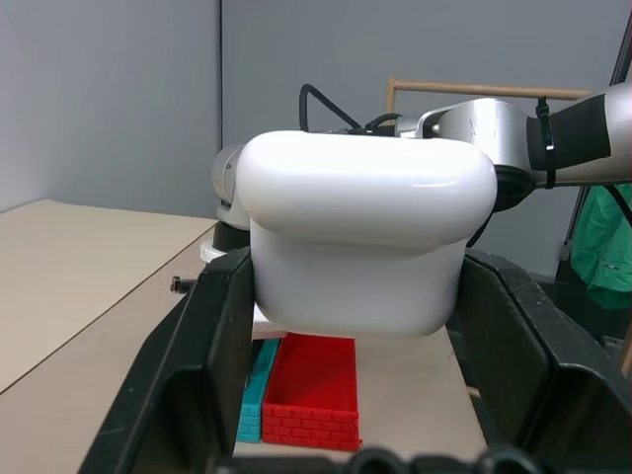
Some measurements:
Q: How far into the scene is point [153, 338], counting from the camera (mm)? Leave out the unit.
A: 65
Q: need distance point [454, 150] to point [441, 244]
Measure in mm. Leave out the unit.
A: 19
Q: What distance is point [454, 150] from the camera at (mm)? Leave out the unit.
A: 77
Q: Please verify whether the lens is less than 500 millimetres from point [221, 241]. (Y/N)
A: Y.
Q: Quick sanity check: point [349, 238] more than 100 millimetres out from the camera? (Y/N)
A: N.
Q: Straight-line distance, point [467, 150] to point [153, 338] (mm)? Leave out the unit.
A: 68
